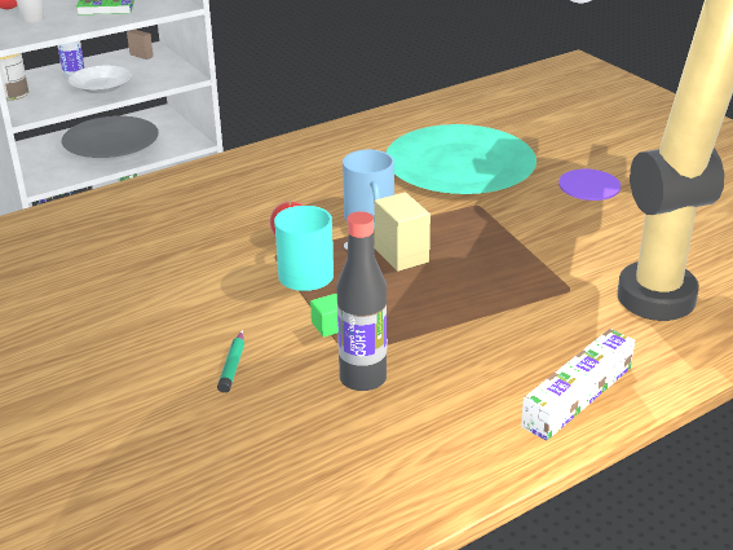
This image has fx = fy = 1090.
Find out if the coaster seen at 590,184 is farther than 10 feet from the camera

no

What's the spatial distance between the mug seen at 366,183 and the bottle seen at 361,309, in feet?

roughly 1.3 feet

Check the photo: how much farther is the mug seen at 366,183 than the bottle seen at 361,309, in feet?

roughly 1.1 feet

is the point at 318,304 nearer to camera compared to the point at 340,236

yes

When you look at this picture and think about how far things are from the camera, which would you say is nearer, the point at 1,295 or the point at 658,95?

the point at 1,295

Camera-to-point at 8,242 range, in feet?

roughly 5.4 feet

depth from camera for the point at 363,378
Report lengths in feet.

roughly 4.4 feet

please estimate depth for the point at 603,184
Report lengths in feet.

roughly 5.8 feet

